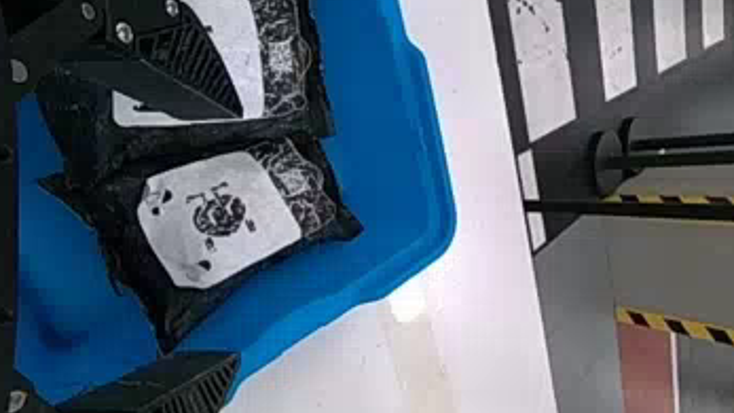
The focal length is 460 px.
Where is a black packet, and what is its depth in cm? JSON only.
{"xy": [117, 206], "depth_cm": 19.3}
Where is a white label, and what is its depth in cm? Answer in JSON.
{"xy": [216, 219], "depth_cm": 21.2}
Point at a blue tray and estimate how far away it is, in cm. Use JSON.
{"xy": [85, 329], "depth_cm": 21.1}
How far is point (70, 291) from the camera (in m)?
0.207
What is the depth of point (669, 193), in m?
2.173
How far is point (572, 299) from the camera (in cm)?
216.8
